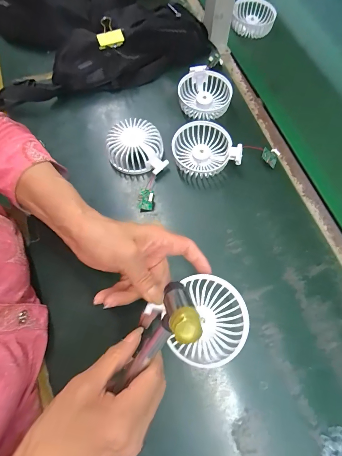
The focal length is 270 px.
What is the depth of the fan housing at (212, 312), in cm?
28.7
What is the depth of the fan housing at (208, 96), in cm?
46.8
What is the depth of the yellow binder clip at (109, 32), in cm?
43.5
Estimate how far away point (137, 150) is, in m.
0.397
